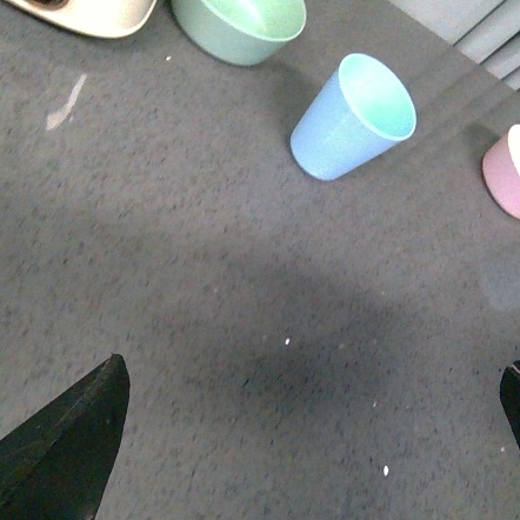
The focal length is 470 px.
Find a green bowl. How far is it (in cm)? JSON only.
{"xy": [220, 28], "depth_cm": 35.6}
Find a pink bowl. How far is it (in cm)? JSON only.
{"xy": [519, 175], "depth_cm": 51.9}
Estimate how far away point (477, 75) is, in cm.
66.9
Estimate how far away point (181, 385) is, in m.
0.275
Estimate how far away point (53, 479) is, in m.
0.072
